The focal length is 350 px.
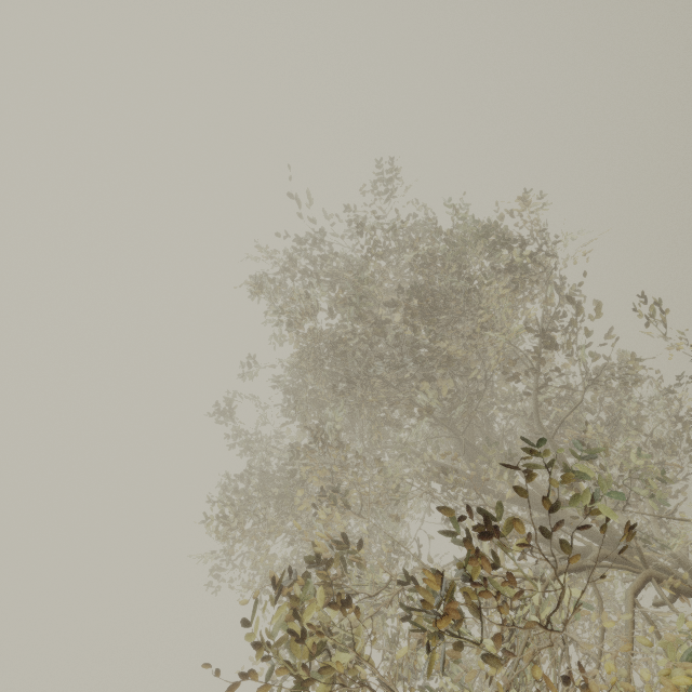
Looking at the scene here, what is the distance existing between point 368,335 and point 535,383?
11.0 ft

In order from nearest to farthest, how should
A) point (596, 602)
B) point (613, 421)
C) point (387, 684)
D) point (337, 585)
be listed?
point (387, 684) → point (337, 585) → point (596, 602) → point (613, 421)

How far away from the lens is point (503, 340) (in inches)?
209

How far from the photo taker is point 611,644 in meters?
6.54

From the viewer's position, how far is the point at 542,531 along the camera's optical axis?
7.68 ft

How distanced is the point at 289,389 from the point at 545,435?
540 centimetres

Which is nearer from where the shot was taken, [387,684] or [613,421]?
[387,684]

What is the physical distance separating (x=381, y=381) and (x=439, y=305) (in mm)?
1895

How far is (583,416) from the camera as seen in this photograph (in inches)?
309

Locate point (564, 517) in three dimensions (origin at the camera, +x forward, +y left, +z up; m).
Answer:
(6.66, -4.22, -3.30)

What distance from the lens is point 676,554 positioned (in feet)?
19.7

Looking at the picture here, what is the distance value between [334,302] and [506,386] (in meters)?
5.09

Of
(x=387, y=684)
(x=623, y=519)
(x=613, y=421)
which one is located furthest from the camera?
(x=613, y=421)

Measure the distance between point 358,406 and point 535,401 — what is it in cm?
334

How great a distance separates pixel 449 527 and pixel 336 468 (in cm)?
575

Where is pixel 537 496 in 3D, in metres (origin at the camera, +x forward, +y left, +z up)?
(6.93, -3.84, -3.02)

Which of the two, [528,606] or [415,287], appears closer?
[528,606]

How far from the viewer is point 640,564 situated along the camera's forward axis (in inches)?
175

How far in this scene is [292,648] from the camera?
8.10 feet

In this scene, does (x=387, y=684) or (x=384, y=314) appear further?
(x=384, y=314)

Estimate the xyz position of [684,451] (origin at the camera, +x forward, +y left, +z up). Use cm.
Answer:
(757, -741, -231)

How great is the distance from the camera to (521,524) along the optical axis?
2.35 metres

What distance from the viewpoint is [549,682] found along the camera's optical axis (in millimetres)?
2131
